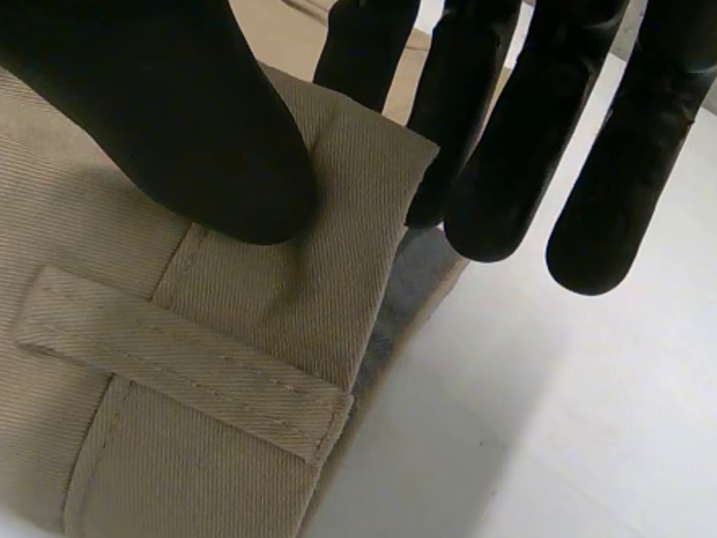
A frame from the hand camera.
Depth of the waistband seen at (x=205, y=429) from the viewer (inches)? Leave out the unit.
5
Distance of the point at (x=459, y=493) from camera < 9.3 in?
yes
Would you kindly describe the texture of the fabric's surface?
Fine diagonal ribbed weave
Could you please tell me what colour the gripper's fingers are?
Black
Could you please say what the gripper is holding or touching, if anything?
The gripper's thumb is touching the waistband of a tan garment.
